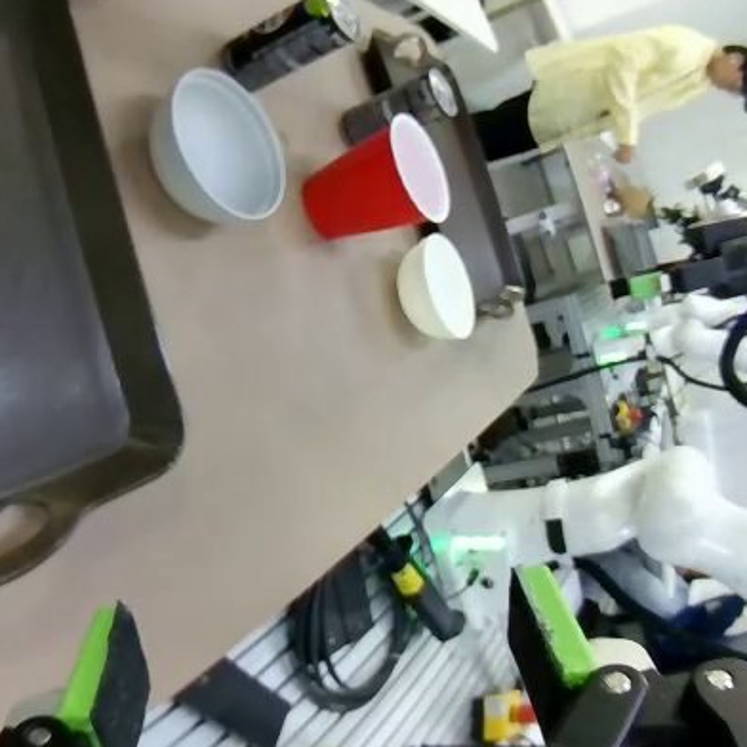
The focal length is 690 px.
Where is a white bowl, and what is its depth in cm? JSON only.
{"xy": [216, 157], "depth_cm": 48.7}
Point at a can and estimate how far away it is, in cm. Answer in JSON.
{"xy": [309, 29], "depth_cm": 46.7}
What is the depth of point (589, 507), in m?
0.825
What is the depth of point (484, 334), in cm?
85.5
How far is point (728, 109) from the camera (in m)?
3.909
